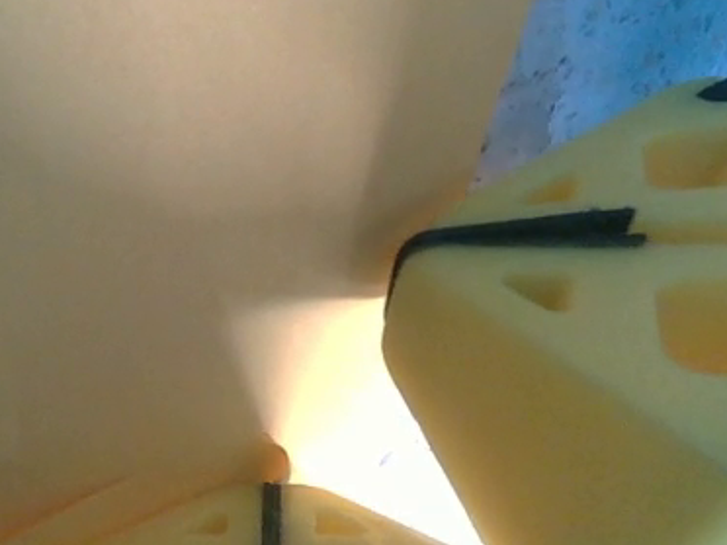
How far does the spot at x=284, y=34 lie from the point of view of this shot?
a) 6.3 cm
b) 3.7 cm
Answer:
a)
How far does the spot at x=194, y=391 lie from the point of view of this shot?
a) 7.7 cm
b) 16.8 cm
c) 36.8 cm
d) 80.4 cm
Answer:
a)
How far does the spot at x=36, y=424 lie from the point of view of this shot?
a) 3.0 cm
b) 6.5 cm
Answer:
b)
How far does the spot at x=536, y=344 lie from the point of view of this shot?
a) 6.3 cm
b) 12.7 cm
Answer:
a)
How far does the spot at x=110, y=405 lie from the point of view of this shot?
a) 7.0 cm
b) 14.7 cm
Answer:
a)
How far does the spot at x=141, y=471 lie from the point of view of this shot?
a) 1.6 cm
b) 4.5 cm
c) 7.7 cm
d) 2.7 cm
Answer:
c)
